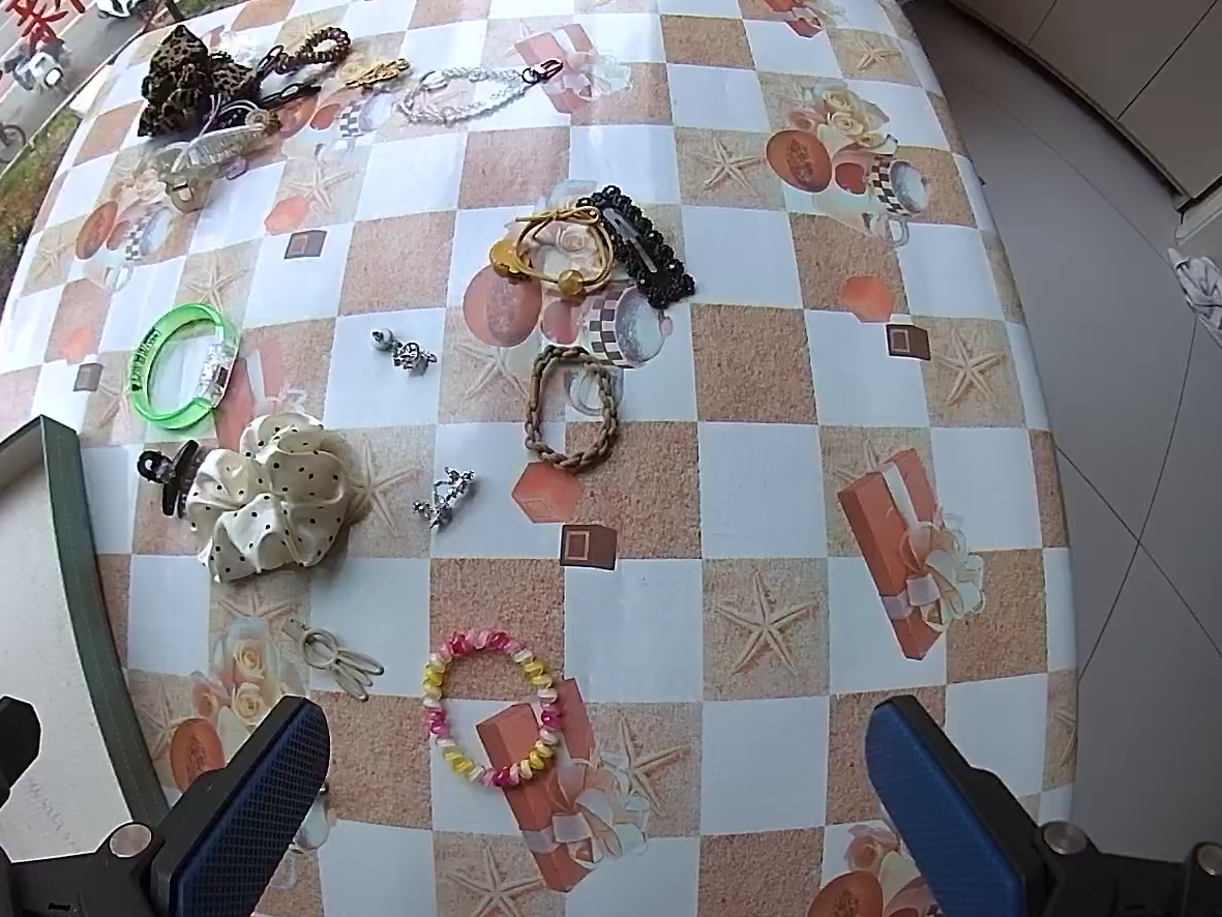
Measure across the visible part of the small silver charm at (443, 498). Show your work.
True size ≈ 3.1 cm
Endpoints: (426, 517), (470, 472)
Size in pixels = √((470 − 426)² + (517 − 472)²) = 63 px
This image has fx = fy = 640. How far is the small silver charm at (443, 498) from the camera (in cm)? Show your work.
Distance = focal length × true size / size in pixels = 640 × 3.1 / 63 = 31.5 cm
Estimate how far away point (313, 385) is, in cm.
31.3
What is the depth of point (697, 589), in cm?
29.3
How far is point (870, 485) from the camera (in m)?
0.298
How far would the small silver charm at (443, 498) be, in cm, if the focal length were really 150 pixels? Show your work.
Distance = focal length × true size / size in pixels = 150 × 3.1 / 63 = 7.4 cm
